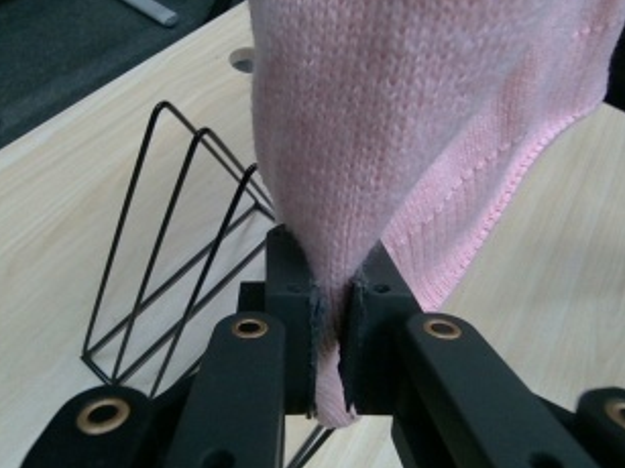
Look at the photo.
Could you estimate how far point (x=320, y=153) is from the camera?
Answer: Approx. 83 millimeters.
I'm trying to tell which is farther from the camera, point (x=336, y=204) or point (x=123, y=64).
Answer: Point (x=123, y=64).
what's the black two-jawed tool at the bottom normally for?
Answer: It's a gripper, used for grasping and holding objects.
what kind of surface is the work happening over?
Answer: A pale tabletop with a wood-grain finish.
Which is closest to the camera between the point near (x=416, y=117) and point (x=593, y=291)?
Answer: The point near (x=416, y=117).
Estimate the distance from the camera to point (x=11, y=214).
Answer: Approx. 350 millimeters.
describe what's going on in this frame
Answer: A black two-jaw gripper is pinching a piece of pink knitted fabric and holding it up. Behind it, a black wire rack sits on a light wood-look tabletop. A dark floor shows past the table edge at the top left.
